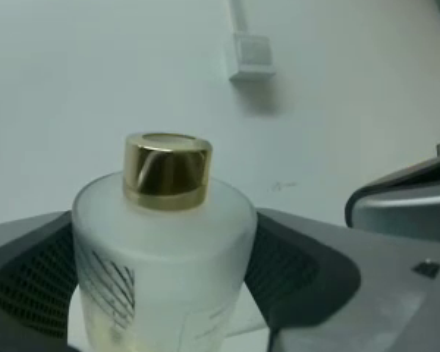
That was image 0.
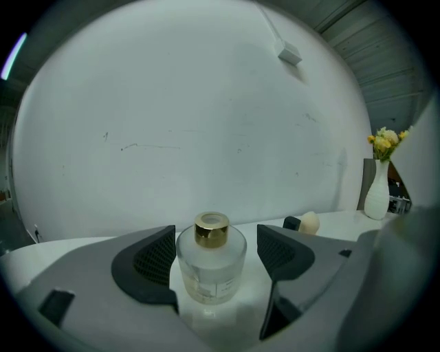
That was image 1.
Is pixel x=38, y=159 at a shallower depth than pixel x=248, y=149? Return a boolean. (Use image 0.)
True

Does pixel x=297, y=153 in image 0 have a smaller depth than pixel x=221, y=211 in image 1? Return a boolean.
False

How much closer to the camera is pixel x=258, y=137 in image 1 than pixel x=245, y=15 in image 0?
8.0 in

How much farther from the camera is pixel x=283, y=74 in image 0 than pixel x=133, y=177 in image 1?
11.6 in

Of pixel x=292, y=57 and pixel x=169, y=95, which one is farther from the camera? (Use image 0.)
Pixel x=292, y=57

